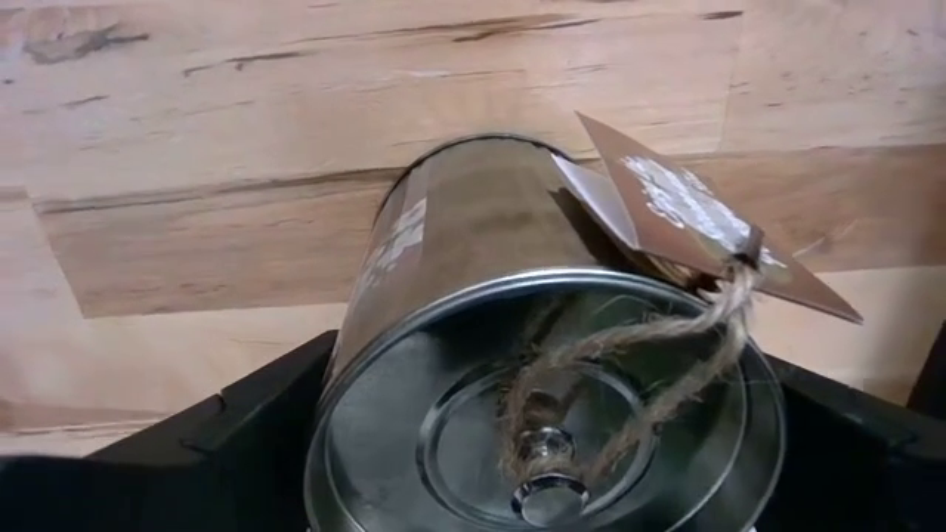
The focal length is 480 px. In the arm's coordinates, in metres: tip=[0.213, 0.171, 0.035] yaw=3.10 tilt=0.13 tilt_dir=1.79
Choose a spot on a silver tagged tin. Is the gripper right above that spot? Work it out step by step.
Silver tagged tin: pixel (547, 368)
Going straight down, the gripper lands at: (527, 348)
Offset right in the picture ≈ -0.002 m
Offset up in the picture ≈ 0.022 m (as if seen from straight overhead; perspective puts the point's pixel below the landing spot)
Picture right, in the arm's axes = (cos(yaw), sin(yaw)) = (cos(3.10), sin(3.10)) = (-0.999, 0.042)
Picture up, in the arm's axes = (-sin(yaw), cos(yaw)) = (-0.042, -0.999)
Move = offset right × picture right + offset up × picture up = -0.002 × (-0.999, 0.042) + 0.022 × (-0.042, -0.999) = (0.001, -0.022) m
New position = tip + move = (0.213, 0.171) + (0.001, -0.022) = (0.214, 0.149) m
Length of the move = √(0.001² + (-0.022)²) = 0.022 m
Lined up (within 0.02 m)? 0.022 ≥ 0.02, so no
